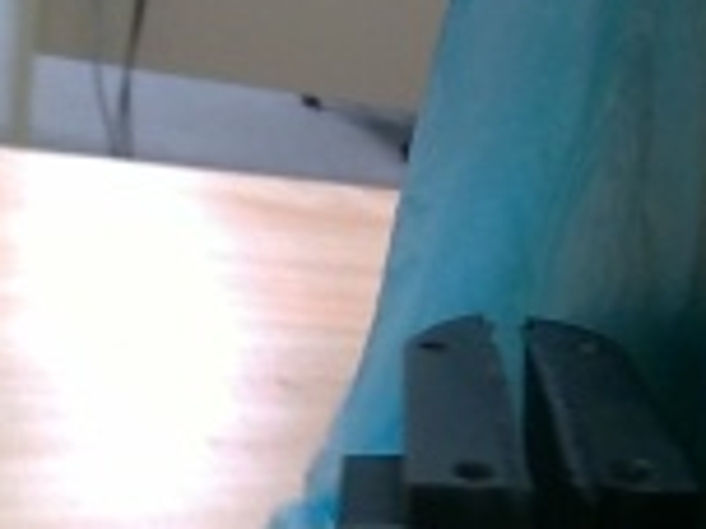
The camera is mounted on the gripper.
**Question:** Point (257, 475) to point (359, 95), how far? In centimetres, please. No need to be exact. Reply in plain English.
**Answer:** I'd say 152 cm.

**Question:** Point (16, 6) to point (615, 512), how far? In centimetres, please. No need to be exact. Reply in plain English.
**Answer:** I'd say 163 cm.

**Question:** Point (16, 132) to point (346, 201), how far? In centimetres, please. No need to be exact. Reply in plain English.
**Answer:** I'd say 132 cm.

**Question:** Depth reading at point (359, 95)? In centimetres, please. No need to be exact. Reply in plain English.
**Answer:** Looks like 177 cm.

